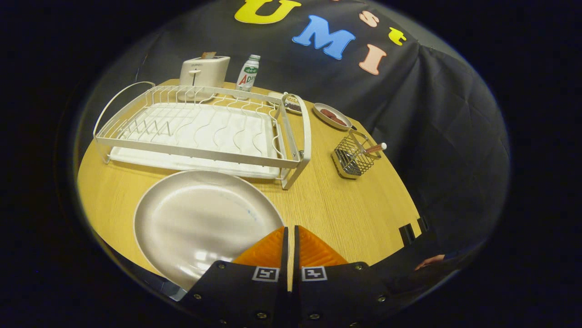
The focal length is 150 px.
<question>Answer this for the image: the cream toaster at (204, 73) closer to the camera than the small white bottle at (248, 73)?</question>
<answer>Yes.</answer>
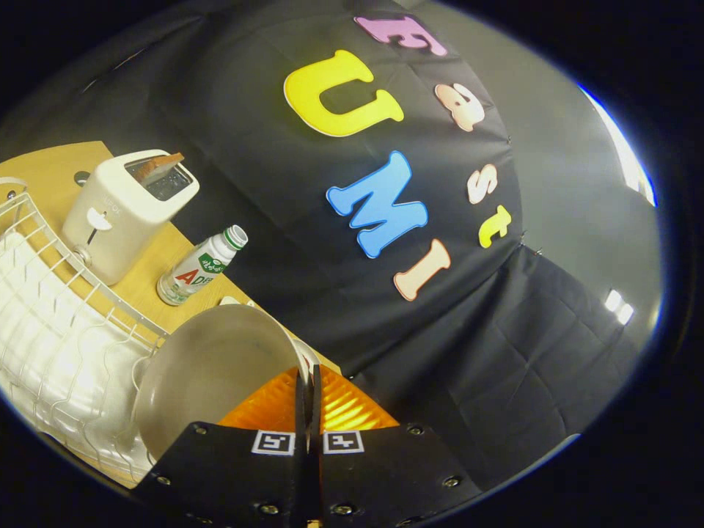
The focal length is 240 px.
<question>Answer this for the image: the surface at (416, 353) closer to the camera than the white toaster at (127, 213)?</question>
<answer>No.</answer>
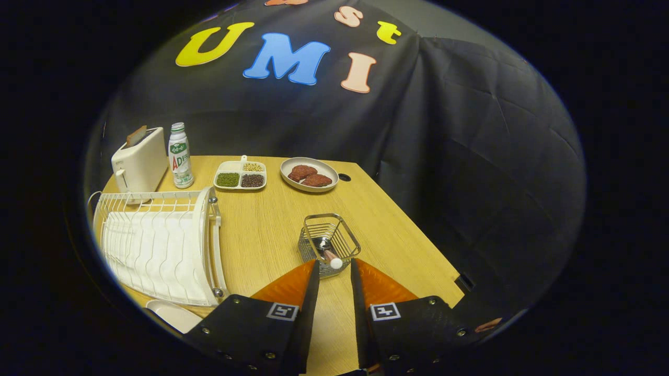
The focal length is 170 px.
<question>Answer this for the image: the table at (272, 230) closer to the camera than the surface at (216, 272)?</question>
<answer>No.</answer>
